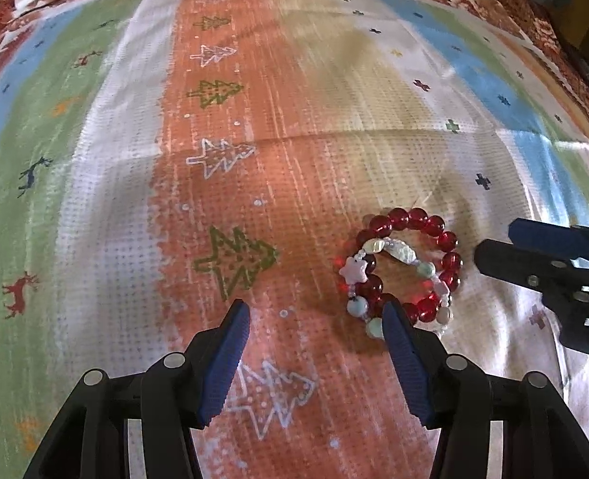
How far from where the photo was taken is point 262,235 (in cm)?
15.3

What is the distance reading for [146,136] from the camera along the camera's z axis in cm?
17.0

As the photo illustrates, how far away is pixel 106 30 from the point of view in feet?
0.748

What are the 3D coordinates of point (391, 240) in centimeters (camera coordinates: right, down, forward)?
(5.2, 0.1, 15.1)

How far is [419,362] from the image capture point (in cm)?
7.6

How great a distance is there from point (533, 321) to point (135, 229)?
26.3 cm

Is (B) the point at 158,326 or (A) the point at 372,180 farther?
(A) the point at 372,180

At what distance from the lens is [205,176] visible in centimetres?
16.3

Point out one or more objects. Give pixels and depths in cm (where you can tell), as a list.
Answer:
- red bead bracelet (425,224)
- striped cloth (263,157): 17.4 cm

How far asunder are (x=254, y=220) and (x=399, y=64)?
0.232 metres

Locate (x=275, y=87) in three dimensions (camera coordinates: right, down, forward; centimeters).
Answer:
(-1.6, -11.7, 20.5)

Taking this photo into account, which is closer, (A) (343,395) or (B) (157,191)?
(A) (343,395)

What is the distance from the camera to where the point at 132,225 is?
143 millimetres

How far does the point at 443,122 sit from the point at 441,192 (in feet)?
0.272

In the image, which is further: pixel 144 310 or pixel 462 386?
pixel 144 310

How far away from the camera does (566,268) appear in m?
0.078

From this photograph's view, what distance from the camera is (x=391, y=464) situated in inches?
4.25

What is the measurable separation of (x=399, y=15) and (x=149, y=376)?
0.502 metres
